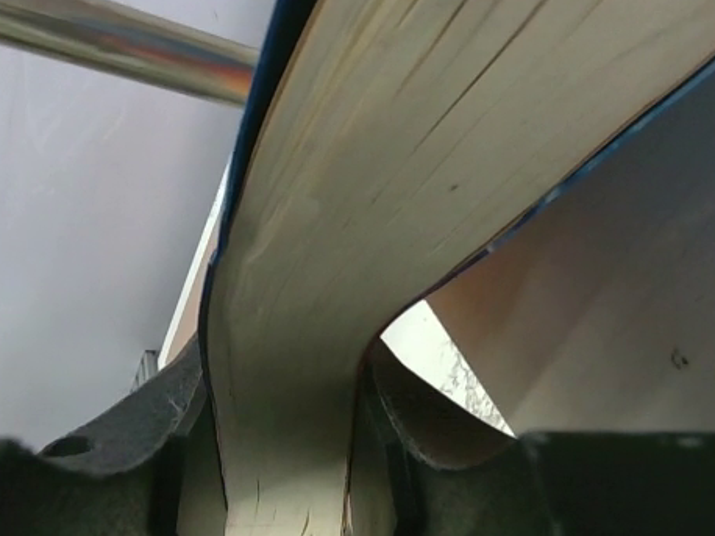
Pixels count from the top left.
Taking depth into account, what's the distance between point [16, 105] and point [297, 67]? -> 58.6 cm
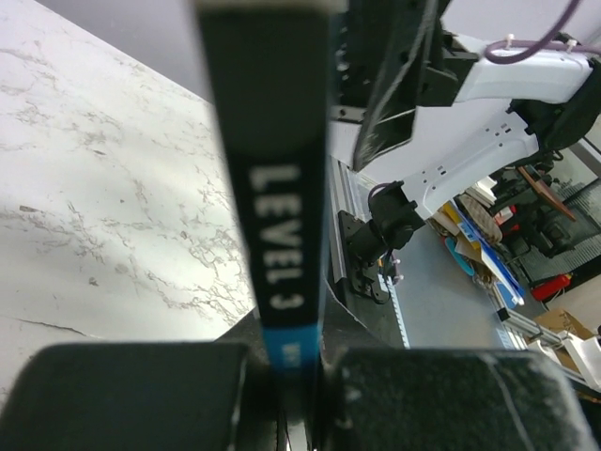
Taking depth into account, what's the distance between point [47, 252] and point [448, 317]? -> 68.7 cm
